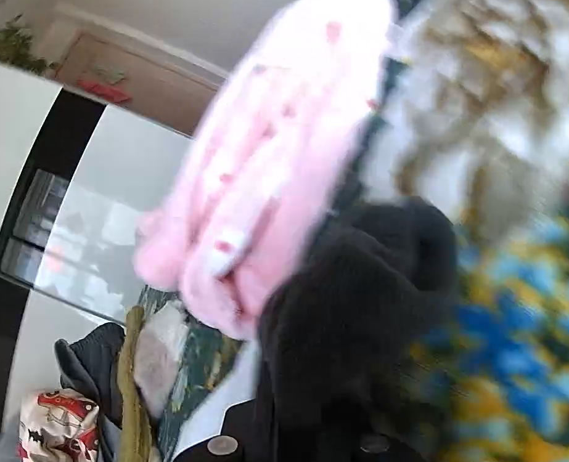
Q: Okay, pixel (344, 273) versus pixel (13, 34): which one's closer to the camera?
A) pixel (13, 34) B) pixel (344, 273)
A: B) pixel (344, 273)
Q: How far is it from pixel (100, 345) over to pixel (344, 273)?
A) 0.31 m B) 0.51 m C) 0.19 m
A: B) 0.51 m
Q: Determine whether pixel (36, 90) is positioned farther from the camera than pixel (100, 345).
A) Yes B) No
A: A) Yes
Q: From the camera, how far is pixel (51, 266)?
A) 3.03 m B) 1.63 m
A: B) 1.63 m
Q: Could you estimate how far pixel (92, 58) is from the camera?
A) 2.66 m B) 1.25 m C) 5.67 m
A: A) 2.66 m
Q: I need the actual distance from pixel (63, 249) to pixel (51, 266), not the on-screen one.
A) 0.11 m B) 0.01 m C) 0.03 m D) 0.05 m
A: A) 0.11 m
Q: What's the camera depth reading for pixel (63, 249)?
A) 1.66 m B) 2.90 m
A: A) 1.66 m
